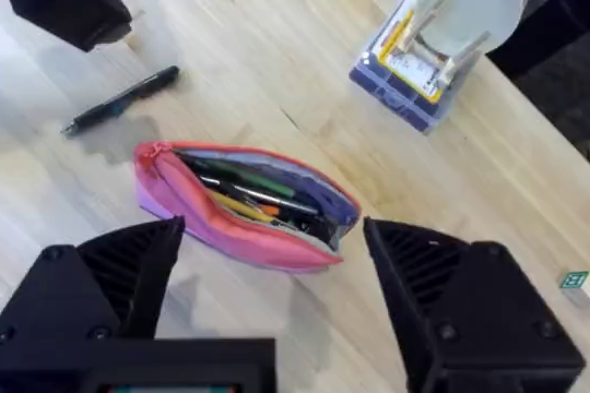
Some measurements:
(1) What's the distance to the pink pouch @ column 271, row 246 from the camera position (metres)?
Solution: About 0.367 metres
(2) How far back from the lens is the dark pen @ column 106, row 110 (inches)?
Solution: About 17.0 inches
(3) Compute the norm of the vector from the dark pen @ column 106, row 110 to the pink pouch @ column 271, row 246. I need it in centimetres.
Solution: About 23.5 centimetres
